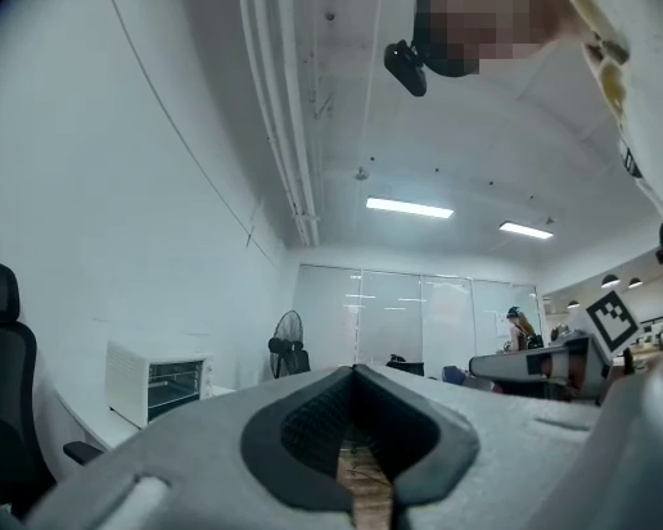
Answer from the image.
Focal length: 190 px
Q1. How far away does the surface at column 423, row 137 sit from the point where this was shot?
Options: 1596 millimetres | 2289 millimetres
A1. 2289 millimetres

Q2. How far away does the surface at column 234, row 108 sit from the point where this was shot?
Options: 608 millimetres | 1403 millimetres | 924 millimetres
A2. 1403 millimetres

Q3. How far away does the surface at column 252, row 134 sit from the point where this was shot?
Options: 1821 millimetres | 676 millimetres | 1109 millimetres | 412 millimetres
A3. 1821 millimetres

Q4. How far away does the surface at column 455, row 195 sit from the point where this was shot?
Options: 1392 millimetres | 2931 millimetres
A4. 2931 millimetres

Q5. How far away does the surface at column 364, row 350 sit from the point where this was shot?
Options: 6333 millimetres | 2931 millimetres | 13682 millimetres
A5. 2931 millimetres

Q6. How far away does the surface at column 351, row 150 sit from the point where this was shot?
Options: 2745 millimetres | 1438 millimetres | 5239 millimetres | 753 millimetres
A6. 2745 millimetres

